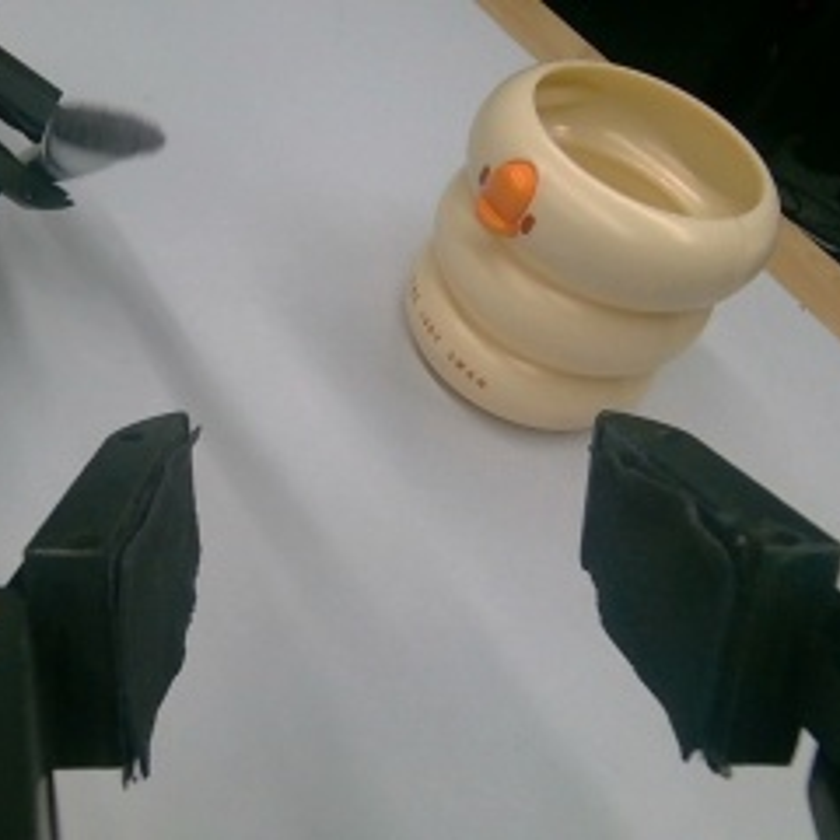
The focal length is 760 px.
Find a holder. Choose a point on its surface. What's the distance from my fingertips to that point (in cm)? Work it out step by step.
Where the fingertips would meet: pixel (384, 464), depth ≈ 11.2 cm
Holder: pixel (589, 246), depth ≈ 21.9 cm
Ahead = object depth − fingertip depth = 21.9 − 11.2 = 10.7 cm
Right of the fingertips ≈ 6.8 cm
Down from the fingertips ≈ -5.7 cm
Distance = √(ahead² + right² + down²) = √(10.7² + 6.8² + (-5.7)²) = 13.9 cm
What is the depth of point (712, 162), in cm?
26.5
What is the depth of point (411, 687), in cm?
22.2
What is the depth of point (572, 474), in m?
0.284
